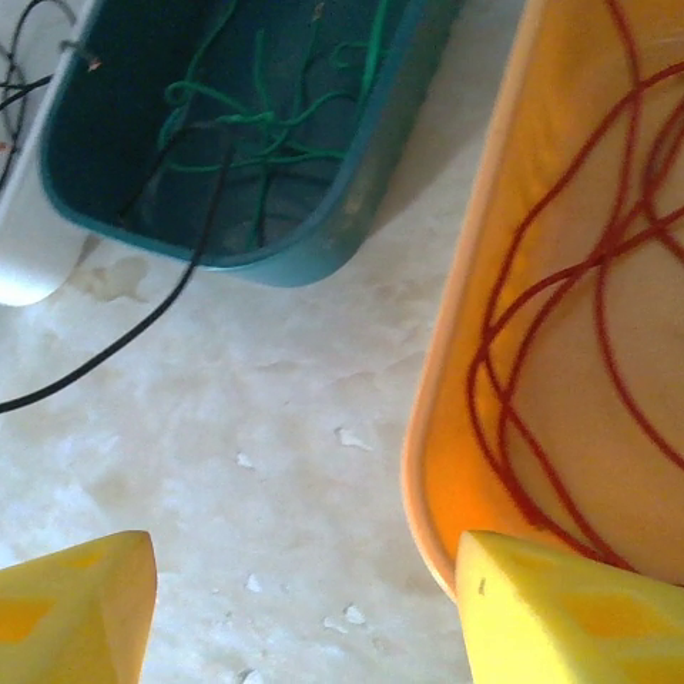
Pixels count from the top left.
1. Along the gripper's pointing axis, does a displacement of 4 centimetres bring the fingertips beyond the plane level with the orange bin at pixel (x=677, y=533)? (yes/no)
no
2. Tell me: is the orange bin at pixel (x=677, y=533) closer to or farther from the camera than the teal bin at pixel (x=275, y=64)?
closer
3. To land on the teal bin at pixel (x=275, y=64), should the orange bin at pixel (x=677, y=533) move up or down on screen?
up
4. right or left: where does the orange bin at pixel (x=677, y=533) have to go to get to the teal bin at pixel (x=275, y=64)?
left
